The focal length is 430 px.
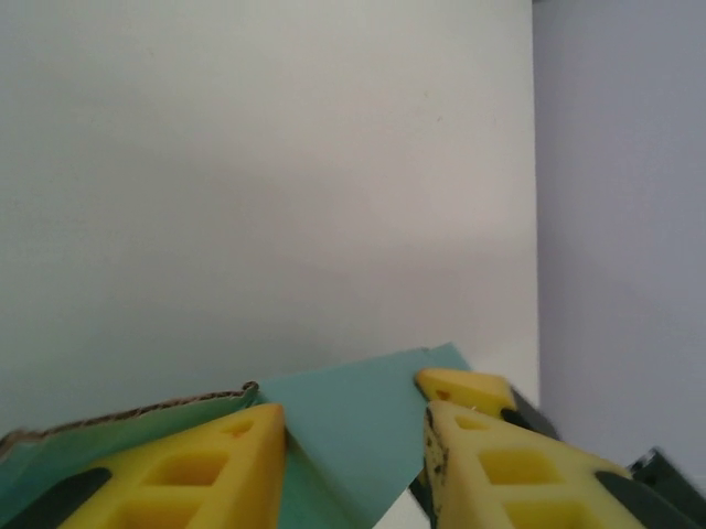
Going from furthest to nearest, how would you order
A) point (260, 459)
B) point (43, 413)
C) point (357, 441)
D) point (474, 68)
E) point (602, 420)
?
point (602, 420)
point (474, 68)
point (43, 413)
point (357, 441)
point (260, 459)

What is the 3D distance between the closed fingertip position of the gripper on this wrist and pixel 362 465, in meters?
0.027

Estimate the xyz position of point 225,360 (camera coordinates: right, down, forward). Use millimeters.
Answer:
(-59, 46, 207)

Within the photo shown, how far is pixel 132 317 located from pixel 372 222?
17.3 centimetres

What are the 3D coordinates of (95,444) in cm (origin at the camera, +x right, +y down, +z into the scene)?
(-4.0, 2.9, 6.8)

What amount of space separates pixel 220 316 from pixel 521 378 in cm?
48.8

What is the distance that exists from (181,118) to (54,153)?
54mm

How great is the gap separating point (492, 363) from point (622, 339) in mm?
214

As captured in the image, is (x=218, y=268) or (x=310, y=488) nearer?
(x=310, y=488)

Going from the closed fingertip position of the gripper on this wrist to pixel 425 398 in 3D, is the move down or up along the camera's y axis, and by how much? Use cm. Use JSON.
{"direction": "down", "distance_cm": 2.4}

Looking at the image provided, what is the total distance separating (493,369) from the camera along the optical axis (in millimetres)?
491

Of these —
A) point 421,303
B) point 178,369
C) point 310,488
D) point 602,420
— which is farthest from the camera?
point 602,420

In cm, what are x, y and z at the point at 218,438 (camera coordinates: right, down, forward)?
(-2.3, 3.0, 7.5)

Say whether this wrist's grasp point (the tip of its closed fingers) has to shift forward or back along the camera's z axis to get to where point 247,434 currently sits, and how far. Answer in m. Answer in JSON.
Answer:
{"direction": "back", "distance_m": 0.018}

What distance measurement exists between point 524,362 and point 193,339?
511 millimetres

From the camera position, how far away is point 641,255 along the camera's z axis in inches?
21.37

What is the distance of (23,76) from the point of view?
14.3 centimetres

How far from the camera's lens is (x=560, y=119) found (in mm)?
602

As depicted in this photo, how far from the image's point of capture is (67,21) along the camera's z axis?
0.153 metres

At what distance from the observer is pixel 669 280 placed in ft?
1.714

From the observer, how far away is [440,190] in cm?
38.4

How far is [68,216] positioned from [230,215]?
70mm

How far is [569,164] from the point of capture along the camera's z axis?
0.599 m

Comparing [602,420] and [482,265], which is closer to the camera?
[482,265]

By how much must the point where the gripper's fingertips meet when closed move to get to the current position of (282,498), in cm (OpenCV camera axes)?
(-1.8, 2.1, 0.9)

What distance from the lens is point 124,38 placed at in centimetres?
16.8

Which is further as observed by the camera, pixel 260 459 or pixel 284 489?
pixel 284 489
